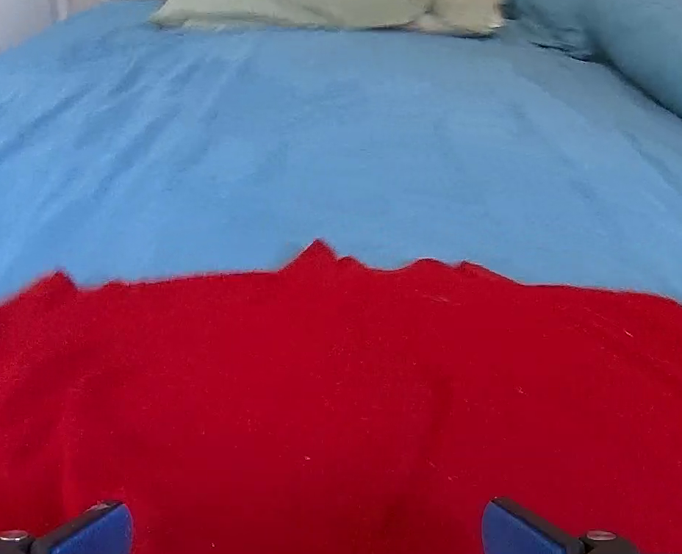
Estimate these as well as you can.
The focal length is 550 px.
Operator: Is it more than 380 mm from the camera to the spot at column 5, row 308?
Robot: No.
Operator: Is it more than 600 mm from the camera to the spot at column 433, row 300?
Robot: No.
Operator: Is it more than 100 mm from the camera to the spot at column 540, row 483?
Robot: Yes.
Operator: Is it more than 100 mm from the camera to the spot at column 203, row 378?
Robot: Yes.
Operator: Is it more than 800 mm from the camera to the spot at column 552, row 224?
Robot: No.
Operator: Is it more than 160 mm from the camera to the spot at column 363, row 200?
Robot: Yes.
